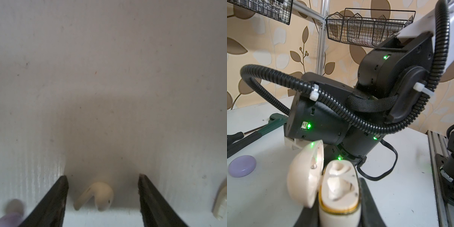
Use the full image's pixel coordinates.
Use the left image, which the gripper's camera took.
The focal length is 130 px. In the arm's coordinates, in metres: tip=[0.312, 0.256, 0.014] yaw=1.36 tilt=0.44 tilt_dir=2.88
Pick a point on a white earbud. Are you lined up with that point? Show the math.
White earbud: at (96, 195)
Going straight down, the gripper lands at: (101, 178)
Error right in the picture ≈ -0.005 m
Error up in the picture ≈ -0.012 m
Picture right, in the arm's axes = (cos(yaw), sin(yaw)) = (cos(1.36), sin(1.36)) = (0.209, 0.978)
Picture up, in the arm's axes = (-sin(yaw), cos(yaw)) = (-0.978, 0.209)
Move = error right * picture right + error up * picture up = -0.005 * (0.209, 0.978) + (-0.012) * (-0.978, 0.209) = (0.011, -0.007) m
Target = tip + move = (0.312, 0.256) + (0.011, -0.007) = (0.323, 0.249) m
Length of the move = sqrt(0.011^2 + (-0.007)^2) = 0.013 m
Lined up (within 0.02 m)? 0.013 < 0.02, so yes
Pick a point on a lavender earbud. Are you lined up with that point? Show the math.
Lavender earbud: at (11, 214)
Going straight down, the gripper lands at: (101, 178)
Error right in the picture ≈ -0.066 m
Error up in the picture ≈ -0.020 m
Picture right, in the arm's axes = (cos(yaw), sin(yaw)) = (cos(1.36), sin(1.36)) = (0.209, 0.978)
Picture up, in the arm's axes = (-sin(yaw), cos(yaw)) = (-0.978, 0.209)
Move = error right * picture right + error up * picture up = -0.066 * (0.209, 0.978) + (-0.020) * (-0.978, 0.209) = (0.006, -0.069) m
Target = tip + move = (0.312, 0.256) + (0.006, -0.069) = (0.318, 0.187) m
Length of the move = sqrt(0.006^2 + (-0.069)^2) = 0.069 m
Lined up (within 0.02 m)? 0.069 >= 0.02, so no
